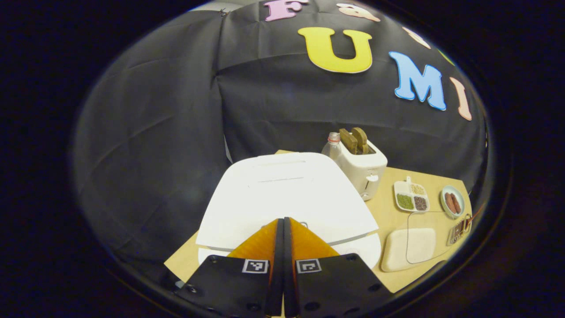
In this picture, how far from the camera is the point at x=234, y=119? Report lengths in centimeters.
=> 81.1
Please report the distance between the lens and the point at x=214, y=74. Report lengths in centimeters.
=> 63.8
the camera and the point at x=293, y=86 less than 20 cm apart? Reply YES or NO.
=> NO.
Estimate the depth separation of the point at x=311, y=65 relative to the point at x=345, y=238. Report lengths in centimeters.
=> 37.1
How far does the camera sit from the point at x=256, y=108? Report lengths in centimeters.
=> 72.4
